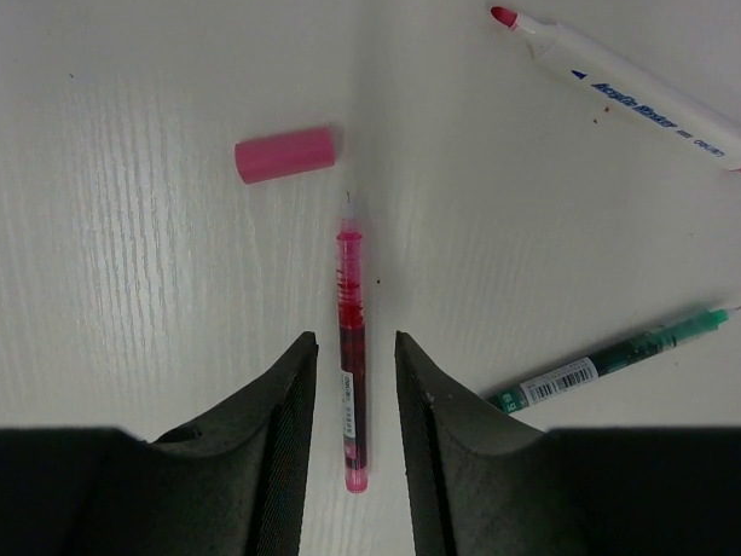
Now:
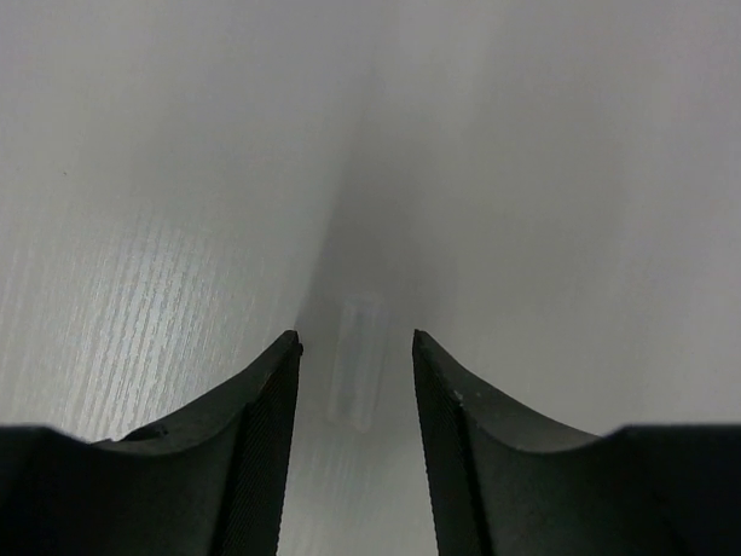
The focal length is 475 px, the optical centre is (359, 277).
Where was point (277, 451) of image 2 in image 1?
on the gripper
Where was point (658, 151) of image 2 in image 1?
out of view
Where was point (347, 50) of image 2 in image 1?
out of view
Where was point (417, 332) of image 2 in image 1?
on the gripper
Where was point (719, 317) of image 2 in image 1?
out of view
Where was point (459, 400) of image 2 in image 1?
on the gripper
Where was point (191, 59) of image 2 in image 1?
out of view
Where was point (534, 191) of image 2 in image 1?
out of view
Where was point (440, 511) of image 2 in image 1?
on the gripper
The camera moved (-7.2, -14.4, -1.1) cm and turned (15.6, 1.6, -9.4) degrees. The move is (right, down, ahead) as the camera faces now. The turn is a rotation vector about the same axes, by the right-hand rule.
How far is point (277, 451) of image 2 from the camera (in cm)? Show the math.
Same point in image 1: it moves with the camera, so can't triangulate
Depth ≈ 10.4 cm
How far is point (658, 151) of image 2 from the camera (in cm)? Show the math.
Same point in image 1: out of view, so can't triangulate
Depth ≈ 16.4 cm
